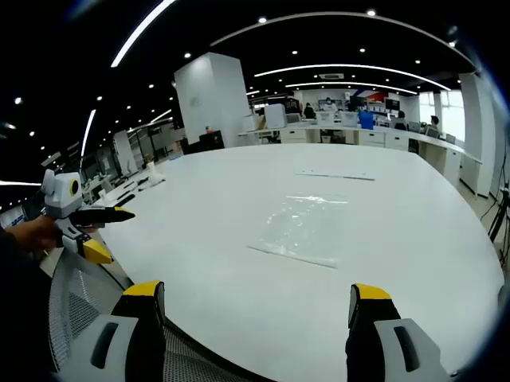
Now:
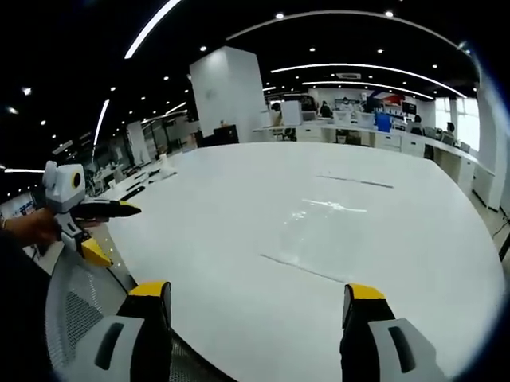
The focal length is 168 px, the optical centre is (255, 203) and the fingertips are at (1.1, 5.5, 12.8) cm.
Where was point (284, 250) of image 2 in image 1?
[271, 242]
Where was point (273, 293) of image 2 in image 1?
[263, 280]
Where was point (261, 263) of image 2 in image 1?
[250, 256]
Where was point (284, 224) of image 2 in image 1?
[270, 219]
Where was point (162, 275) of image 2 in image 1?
[157, 276]
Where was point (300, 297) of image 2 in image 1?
[289, 282]
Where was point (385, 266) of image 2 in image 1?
[370, 251]
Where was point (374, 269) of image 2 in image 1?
[360, 254]
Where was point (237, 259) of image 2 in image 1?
[227, 252]
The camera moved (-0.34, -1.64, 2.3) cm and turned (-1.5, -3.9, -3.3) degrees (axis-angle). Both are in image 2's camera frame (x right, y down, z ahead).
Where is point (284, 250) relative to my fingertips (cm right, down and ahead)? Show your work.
In image 1: (271, 242)
Lens distortion: too large to triangulate
Depth by eye ≈ 29.0 cm
Right of the camera ≈ 5.2 cm
Down from the camera ≈ 8.5 cm
Offset = (right, down, depth) - fingertips = (5.2, 8.5, 29.0) - (1.1, 5.5, 12.8) = (4.1, 3.0, 16.2) cm
Is that point where the fingertips would close? no
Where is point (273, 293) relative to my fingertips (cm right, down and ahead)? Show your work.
In image 1: (263, 280)
Lens distortion: too large to triangulate
Depth by eye ≈ 21.8 cm
Right of the camera ≈ 2.6 cm
Down from the camera ≈ 13.0 cm
Offset = (right, down, depth) - fingertips = (2.6, 13.0, 21.8) - (1.1, 5.5, 12.8) = (1.5, 7.5, 9.0) cm
Is that point where the fingertips would close? no
